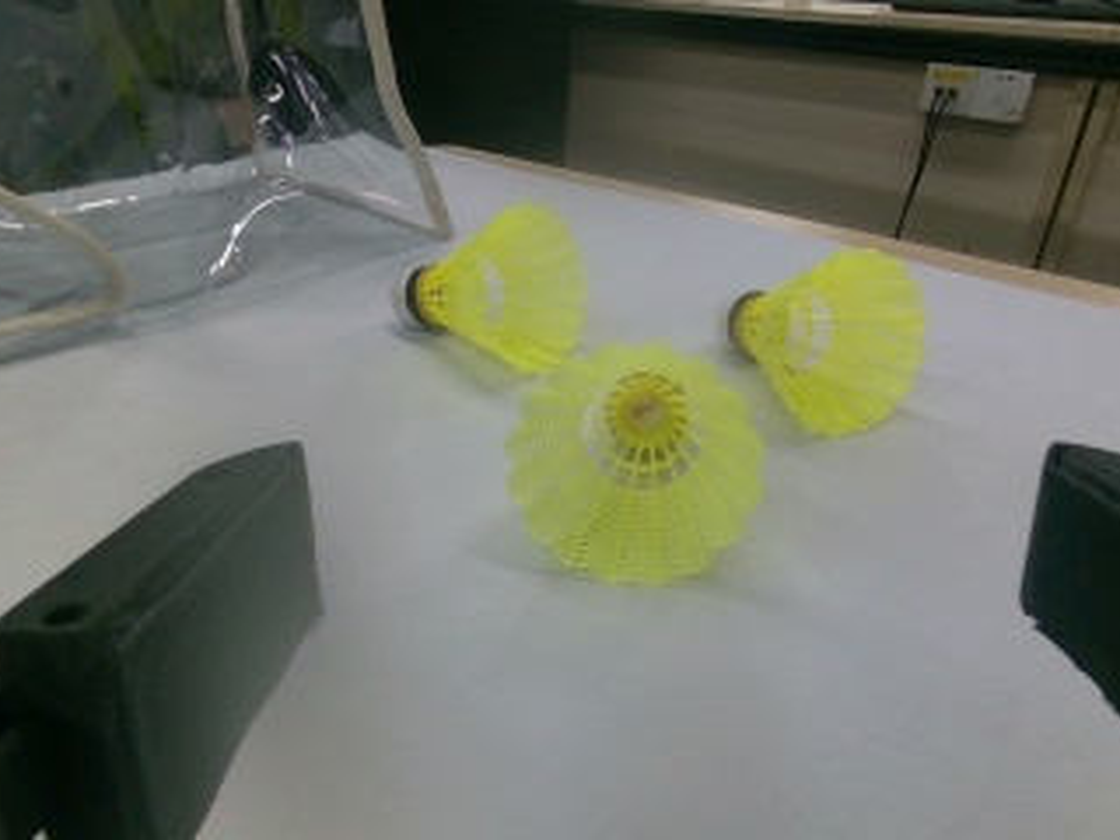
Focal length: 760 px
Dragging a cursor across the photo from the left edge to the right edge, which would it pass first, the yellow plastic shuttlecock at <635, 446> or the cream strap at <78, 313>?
the cream strap
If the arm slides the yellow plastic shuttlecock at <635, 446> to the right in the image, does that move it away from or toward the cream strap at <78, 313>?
away from
